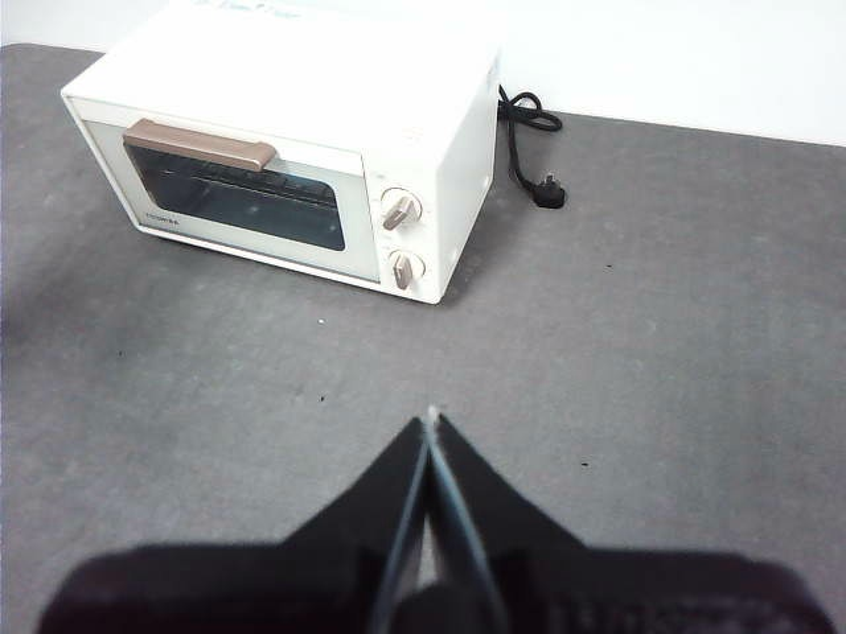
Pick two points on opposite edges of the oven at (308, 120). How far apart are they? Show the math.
True span: about 40.4 cm
Endpoints: (88, 68), (493, 165)
Apparent span = sqrt((493 - 88)^2 + (165 - 68)^2) = 416 px
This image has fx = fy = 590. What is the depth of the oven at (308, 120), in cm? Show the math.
Distance from the camera = focal length * true span / apparent span = 590 * 40.4 / 416 = 57.3 cm
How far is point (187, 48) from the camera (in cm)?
56.7
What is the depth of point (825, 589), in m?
0.456
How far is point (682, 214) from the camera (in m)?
0.716
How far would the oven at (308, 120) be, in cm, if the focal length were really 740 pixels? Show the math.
Distance from the camera = focal length * true span / apparent span = 740 * 40.4 / 416 = 71.9 cm
